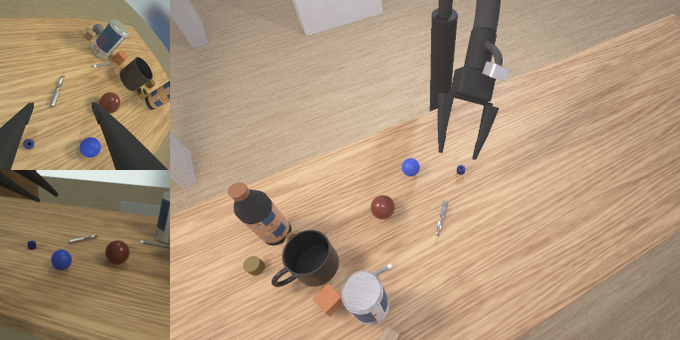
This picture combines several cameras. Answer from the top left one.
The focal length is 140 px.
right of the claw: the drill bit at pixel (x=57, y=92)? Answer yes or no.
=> No.
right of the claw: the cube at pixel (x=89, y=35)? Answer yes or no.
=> Yes.
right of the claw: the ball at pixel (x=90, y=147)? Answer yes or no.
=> Yes.
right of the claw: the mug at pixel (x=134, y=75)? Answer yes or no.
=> Yes.
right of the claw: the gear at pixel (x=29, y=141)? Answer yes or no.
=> No.
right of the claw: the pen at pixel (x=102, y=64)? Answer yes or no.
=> Yes.
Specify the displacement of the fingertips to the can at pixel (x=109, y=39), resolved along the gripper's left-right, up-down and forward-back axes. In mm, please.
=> 133 millimeters to the right, 76 millimeters up, 235 millimeters forward.
